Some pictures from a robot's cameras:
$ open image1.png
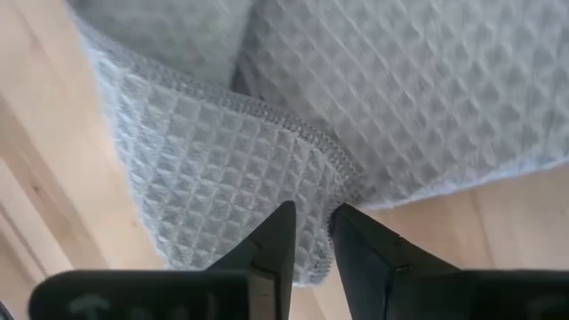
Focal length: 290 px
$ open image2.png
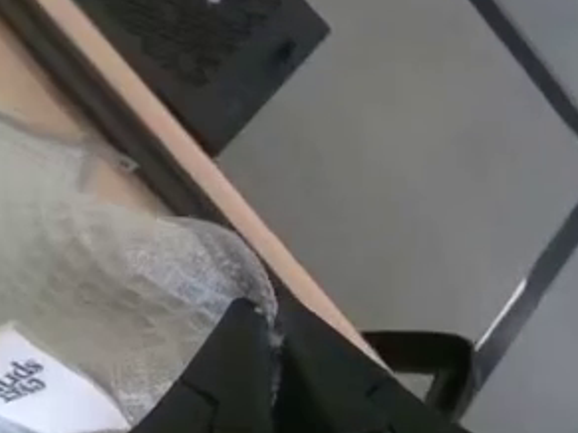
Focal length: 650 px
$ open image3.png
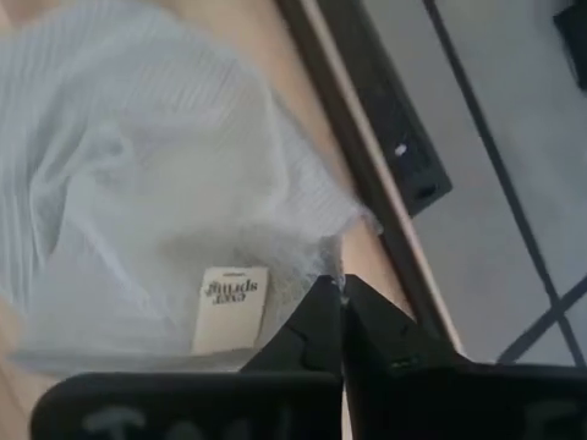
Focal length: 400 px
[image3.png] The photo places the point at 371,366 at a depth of 0.070 m.
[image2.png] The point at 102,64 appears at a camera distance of 0.386 m.
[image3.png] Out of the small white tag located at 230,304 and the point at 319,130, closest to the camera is the small white tag located at 230,304.
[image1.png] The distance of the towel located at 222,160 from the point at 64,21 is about 0.107 m.
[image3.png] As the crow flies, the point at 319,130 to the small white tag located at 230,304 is 0.189 m.
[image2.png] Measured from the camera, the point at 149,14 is 0.716 m away.
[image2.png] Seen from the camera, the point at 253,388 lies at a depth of 0.075 m.
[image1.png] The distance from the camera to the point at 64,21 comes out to 0.135 m.
